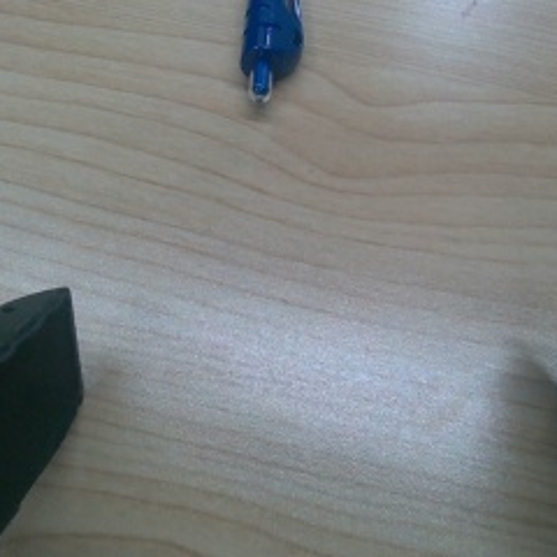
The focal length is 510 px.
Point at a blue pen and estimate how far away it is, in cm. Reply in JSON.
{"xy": [275, 29], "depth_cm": 13.1}
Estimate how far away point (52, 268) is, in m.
0.111
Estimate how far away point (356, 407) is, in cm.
9.8
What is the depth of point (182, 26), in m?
0.146
